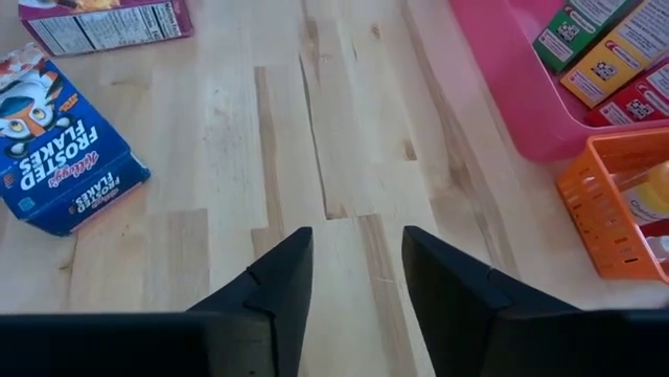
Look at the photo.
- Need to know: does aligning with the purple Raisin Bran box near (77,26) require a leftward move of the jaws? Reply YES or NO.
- YES.
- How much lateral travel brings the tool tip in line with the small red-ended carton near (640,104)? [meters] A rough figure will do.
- Right by 0.26 m.
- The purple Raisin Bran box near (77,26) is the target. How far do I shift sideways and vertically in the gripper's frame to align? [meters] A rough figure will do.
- Left by 0.22 m and up by 0.08 m.
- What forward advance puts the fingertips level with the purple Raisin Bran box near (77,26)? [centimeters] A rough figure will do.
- 20 cm.
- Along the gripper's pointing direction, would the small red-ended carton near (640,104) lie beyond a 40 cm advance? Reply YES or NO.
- NO.
